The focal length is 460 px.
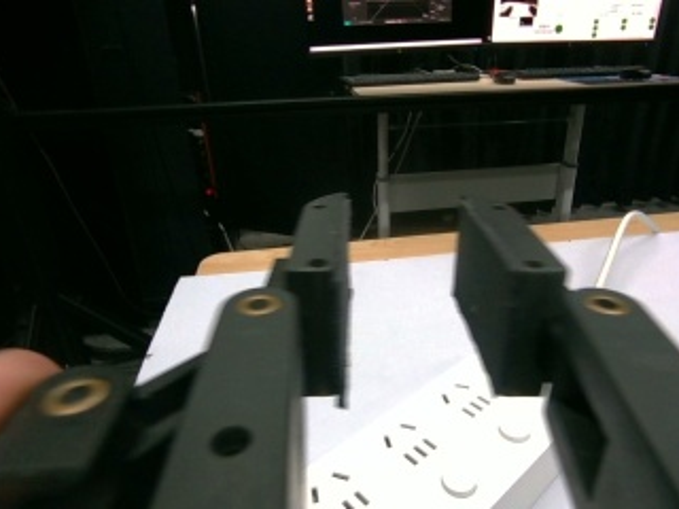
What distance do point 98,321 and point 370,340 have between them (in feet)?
3.866

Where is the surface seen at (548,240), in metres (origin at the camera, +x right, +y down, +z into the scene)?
(0.243, -0.016, 0.519)

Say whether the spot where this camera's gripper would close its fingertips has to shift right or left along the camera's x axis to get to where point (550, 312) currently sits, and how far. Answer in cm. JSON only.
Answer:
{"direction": "right", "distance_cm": 2.0}

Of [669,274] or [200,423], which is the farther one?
[669,274]

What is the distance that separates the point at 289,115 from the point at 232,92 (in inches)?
39.68

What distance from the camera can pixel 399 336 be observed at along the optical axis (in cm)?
35.0

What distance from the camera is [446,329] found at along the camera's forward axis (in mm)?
354

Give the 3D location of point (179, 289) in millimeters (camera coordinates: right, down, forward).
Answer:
(-149, 33, 442)

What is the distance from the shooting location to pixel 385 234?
6.319ft

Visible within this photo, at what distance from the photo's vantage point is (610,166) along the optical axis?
2398 millimetres

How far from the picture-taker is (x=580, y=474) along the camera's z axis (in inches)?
2.60

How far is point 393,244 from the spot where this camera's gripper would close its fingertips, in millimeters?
429

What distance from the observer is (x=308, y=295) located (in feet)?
0.278

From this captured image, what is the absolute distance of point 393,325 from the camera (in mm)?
365

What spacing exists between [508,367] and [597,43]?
1.930 metres

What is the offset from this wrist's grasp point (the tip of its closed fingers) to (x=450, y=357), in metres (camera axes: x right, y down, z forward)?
(0.062, 0.071, 0.212)

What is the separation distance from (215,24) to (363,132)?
0.743 metres

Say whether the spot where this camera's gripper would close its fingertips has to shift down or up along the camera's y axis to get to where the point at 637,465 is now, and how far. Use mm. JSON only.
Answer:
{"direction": "down", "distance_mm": 22}

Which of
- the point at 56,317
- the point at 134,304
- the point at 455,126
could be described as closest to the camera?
the point at 56,317

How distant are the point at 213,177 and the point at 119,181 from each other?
656 mm

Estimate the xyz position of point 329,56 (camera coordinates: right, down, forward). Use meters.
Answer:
(-0.032, -0.711, 1.655)

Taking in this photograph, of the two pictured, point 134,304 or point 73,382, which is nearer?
point 73,382

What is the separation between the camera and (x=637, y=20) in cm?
155.5

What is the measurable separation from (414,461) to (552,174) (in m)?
1.996

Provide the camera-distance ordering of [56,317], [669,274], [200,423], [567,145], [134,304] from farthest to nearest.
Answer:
[567,145]
[134,304]
[56,317]
[669,274]
[200,423]

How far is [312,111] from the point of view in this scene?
3.663 ft

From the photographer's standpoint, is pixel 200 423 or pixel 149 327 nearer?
pixel 200 423
